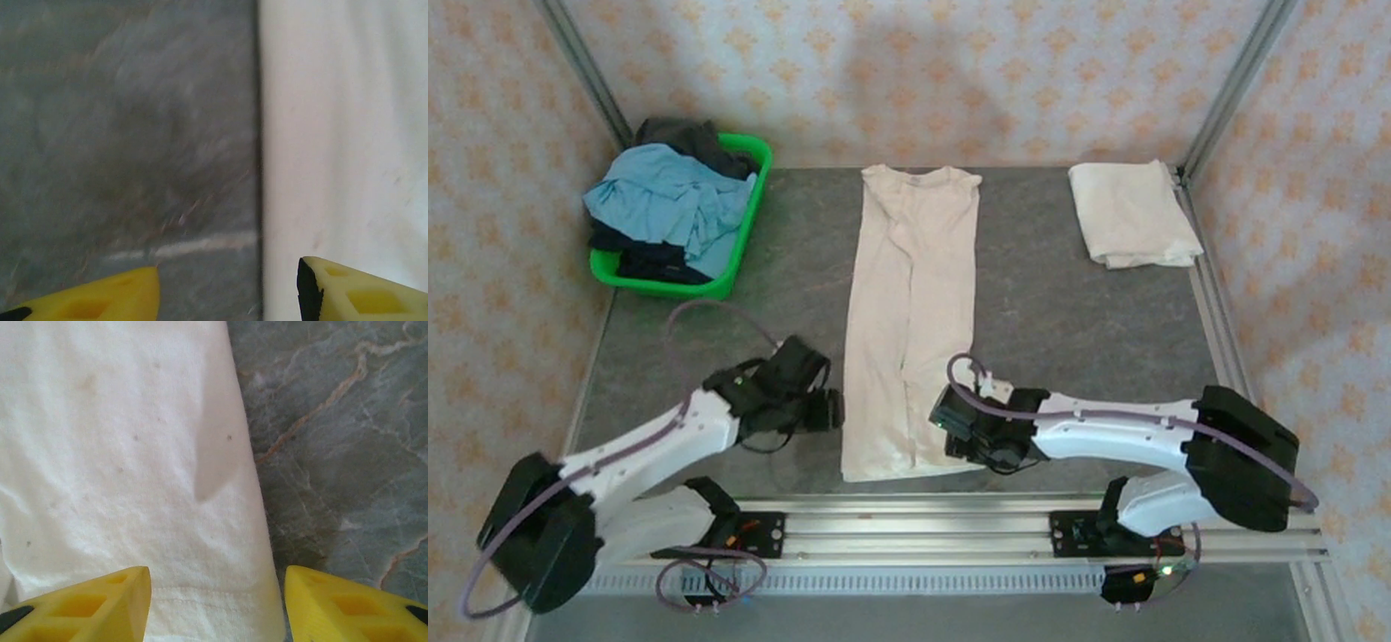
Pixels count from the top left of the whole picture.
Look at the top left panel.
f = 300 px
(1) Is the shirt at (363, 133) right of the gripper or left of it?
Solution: right
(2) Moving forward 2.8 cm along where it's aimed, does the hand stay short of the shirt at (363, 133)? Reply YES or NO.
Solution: YES
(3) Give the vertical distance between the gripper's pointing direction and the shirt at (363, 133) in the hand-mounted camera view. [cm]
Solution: up: 2.3 cm
